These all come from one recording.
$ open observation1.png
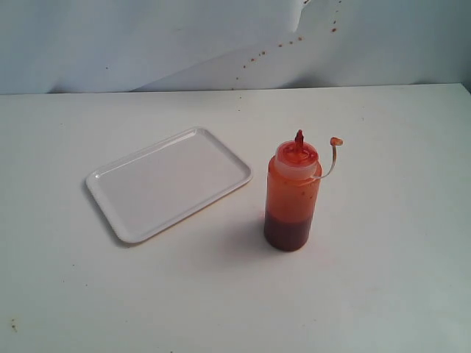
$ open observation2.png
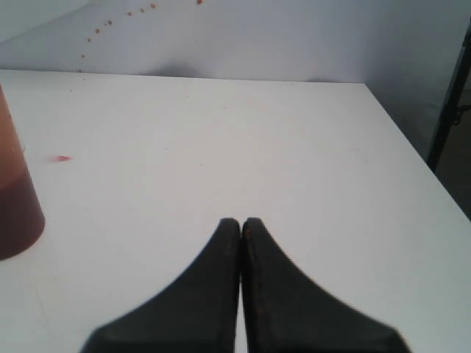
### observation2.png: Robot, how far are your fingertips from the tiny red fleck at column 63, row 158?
about 413 mm

